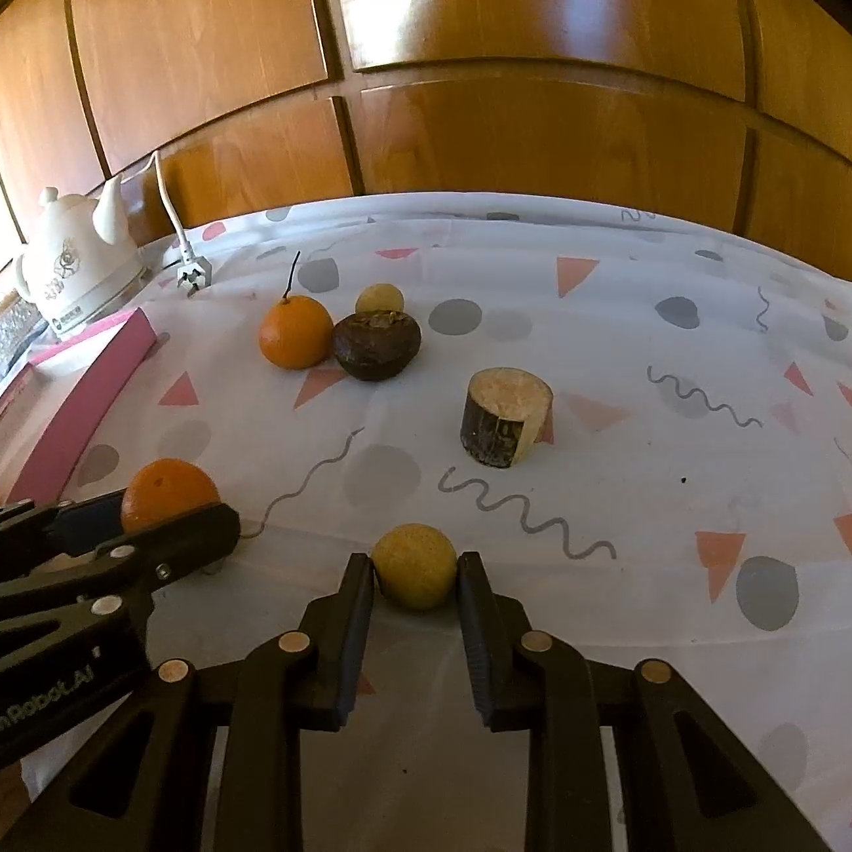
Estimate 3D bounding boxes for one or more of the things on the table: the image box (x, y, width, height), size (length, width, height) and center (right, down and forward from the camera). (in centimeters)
1. wooden log piece: [460, 368, 93, 100], [3.3, 3.0, 2.2], [3.1, -0.3, 15.0] cm

